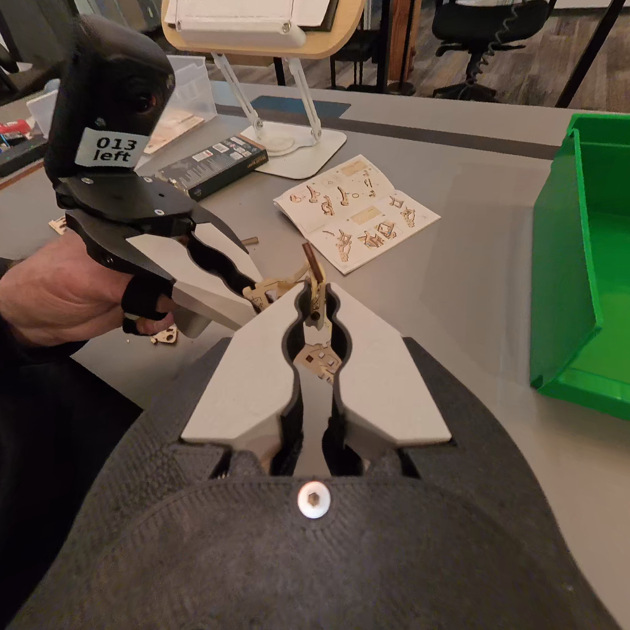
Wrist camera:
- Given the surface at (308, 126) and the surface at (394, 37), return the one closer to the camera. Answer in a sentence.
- In the depth comparison of the surface at (308, 126) and the surface at (394, 37), the closer one is the surface at (308, 126).
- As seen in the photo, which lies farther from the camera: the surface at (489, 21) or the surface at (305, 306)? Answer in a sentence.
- In terms of distance to the camera, between the surface at (489, 21) and the surface at (305, 306) the larger belongs to the surface at (489, 21).
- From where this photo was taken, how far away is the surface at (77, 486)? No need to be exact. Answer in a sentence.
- The scene depth at the surface at (77, 486) is 23 centimetres.
